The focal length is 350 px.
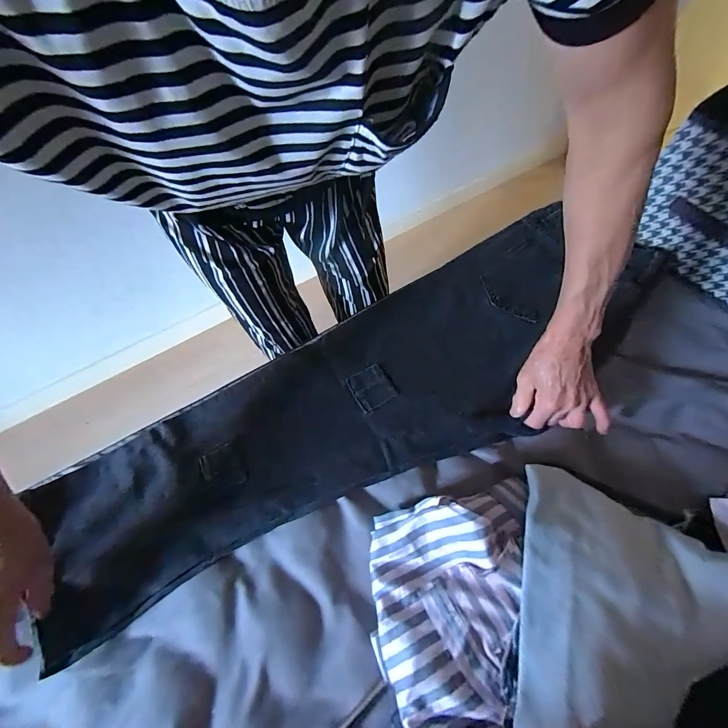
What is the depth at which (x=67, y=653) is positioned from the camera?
0.356 m

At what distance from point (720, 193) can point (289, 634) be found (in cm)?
81.5

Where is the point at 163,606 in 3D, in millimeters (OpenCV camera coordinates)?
(-232, 279, 391)

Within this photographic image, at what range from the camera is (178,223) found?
18.22 inches

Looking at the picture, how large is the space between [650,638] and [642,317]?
0.445 metres

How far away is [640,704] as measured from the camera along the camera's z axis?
0.277m

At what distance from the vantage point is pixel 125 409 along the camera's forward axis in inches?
44.10

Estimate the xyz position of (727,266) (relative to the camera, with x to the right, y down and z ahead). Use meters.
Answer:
(0.553, -0.149, 0.553)

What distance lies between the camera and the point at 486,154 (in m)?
1.459

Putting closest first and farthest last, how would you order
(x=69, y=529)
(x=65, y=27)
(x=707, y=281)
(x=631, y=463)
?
(x=65, y=27), (x=69, y=529), (x=631, y=463), (x=707, y=281)

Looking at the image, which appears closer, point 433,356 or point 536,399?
point 536,399

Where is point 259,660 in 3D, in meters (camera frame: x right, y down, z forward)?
(-0.113, 0.319, 0.370)

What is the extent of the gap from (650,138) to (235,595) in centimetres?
59.2

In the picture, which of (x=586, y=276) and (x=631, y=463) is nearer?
(x=586, y=276)

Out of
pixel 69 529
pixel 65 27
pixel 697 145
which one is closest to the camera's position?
pixel 65 27

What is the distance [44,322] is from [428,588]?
1.077 m

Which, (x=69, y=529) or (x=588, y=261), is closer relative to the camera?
(x=588, y=261)

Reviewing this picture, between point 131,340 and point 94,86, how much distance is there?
111.1 cm

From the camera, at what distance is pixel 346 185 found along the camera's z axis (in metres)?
0.493

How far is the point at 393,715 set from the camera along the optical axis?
341mm

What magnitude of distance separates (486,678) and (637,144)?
478mm

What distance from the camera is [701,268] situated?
0.584m

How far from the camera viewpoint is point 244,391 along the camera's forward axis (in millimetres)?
507
